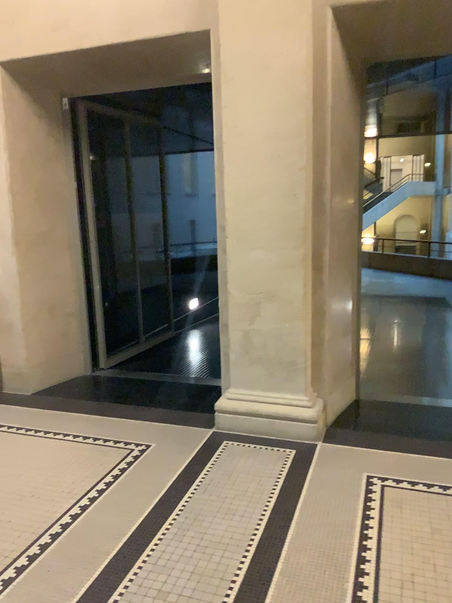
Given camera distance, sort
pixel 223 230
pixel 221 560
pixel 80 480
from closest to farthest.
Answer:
pixel 221 560
pixel 80 480
pixel 223 230

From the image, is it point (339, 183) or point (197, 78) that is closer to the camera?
point (339, 183)

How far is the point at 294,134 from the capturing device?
3.09 metres

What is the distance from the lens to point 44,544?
2.31 metres

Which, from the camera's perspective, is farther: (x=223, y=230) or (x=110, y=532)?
(x=223, y=230)

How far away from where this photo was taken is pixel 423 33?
128 inches

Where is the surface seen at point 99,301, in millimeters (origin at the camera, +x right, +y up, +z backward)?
(-1194, -63, -4742)

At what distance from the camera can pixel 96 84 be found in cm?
412

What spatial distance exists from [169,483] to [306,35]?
2727mm

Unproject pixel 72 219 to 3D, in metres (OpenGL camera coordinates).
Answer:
(-1.38, 0.69, -4.56)

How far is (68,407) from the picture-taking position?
392 cm

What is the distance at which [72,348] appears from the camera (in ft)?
15.4

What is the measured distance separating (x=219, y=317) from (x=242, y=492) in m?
1.23

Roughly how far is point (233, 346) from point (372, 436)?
1.09m

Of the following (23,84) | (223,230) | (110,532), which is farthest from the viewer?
(23,84)

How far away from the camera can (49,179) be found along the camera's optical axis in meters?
4.30

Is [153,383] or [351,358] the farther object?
[153,383]

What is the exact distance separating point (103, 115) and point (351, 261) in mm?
2654

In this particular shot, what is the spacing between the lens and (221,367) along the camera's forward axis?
3.55 m

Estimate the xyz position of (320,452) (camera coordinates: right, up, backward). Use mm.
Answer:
(588, -972, -3098)

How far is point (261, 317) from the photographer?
11.0ft

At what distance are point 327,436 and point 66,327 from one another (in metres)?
2.58

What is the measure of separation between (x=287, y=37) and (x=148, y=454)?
268 centimetres
